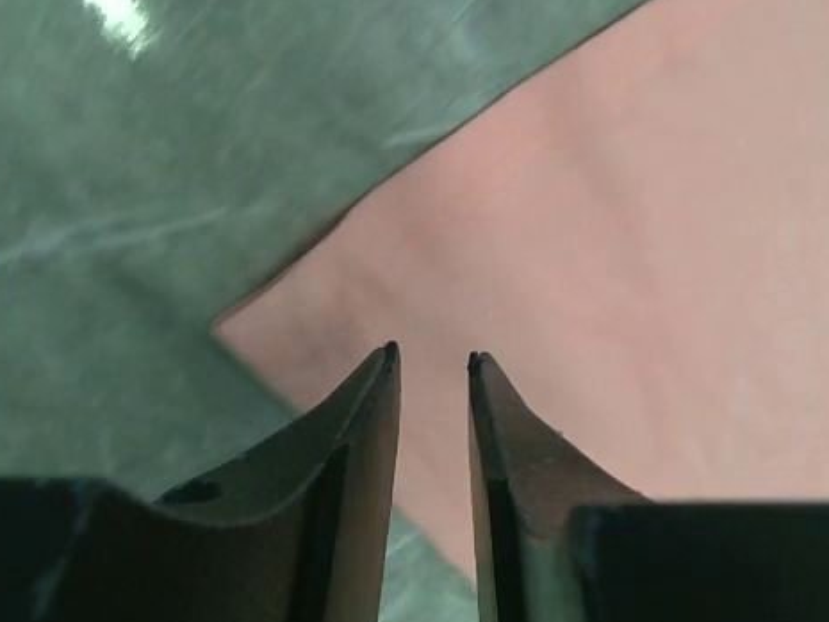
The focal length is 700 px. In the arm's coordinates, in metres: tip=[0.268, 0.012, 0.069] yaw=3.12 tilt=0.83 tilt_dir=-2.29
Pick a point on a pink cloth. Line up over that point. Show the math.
Pink cloth: at (735, 241)
Going straight down, the gripper lands at: (319, 296)
Error right in the picture ~ 0.186 m
Error up in the picture ~ -0.005 m (measured parallel to the ground, though from here the point appears above the landing spot)
Picture right, in the arm's axes = (cos(yaw), sin(yaw)) = (cos(3.12), sin(3.12)) = (-1.000, 0.022)
Picture up, in the arm's axes = (-sin(yaw), cos(yaw)) = (-0.022, -1.000)
Move = error right * picture right + error up * picture up = 0.186 * (-1.000, 0.022) + (-0.005) * (-0.022, -1.000) = (-0.186, 0.009) m
Goal = tip + move = (0.268, 0.012) + (-0.186, 0.009) = (0.082, 0.021) m
Distance to move = sqrt((-0.186)**2 + 0.009**2) = 0.186 m
Lined up to begin with (within 0.02 m)? 0.186 >= 0.02, so no
